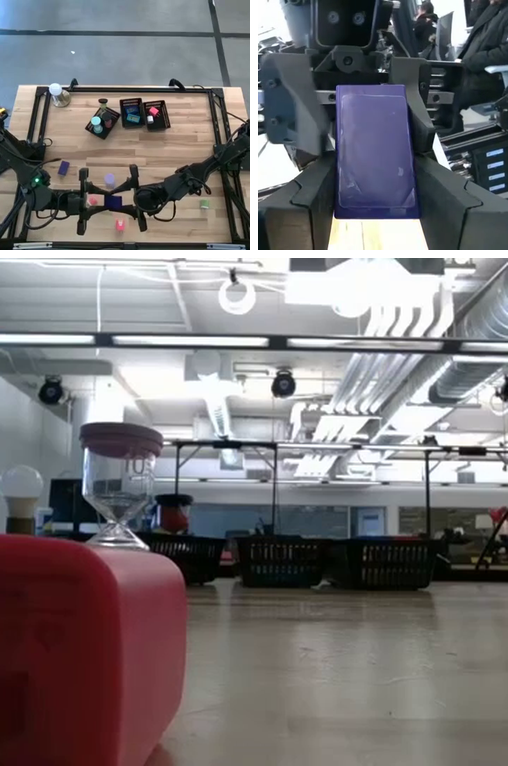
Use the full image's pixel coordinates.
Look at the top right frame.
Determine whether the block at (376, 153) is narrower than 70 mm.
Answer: yes
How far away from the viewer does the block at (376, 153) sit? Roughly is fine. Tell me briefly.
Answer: The block at (376, 153) has a depth from the camera of 4 in.
